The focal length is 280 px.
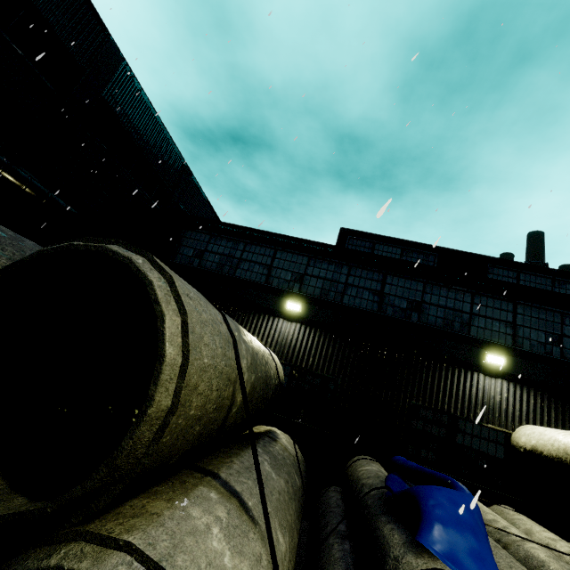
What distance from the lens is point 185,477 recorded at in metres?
2.75

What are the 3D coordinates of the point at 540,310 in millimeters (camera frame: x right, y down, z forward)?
(7701, 766, 8602)

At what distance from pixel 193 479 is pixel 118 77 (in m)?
18.3

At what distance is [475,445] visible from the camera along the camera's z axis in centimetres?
762

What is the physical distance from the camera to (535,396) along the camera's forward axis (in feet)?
25.3

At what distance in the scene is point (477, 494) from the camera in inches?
98.7

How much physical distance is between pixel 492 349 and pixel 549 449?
267 centimetres

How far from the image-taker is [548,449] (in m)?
6.25

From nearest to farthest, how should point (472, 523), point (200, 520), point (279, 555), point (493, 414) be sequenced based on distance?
point (200, 520) → point (279, 555) → point (472, 523) → point (493, 414)

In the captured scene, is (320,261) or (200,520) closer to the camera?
(200,520)

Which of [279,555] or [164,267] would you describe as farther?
[279,555]

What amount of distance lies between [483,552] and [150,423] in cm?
373

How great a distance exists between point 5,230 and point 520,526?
32.8 ft

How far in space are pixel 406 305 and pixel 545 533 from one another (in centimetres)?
563

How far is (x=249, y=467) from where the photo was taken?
11.8 ft

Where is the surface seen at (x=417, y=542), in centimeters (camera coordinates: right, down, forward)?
(149, 290, 321)

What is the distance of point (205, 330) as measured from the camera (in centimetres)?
237

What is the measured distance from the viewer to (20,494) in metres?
1.95

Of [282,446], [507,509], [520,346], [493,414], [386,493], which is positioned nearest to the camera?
[386,493]

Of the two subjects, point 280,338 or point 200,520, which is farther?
point 280,338

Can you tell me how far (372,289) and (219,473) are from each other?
759 cm

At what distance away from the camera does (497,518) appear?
5.36m

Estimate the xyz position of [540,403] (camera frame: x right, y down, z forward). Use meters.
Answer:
(6.85, 3.19, 7.66)
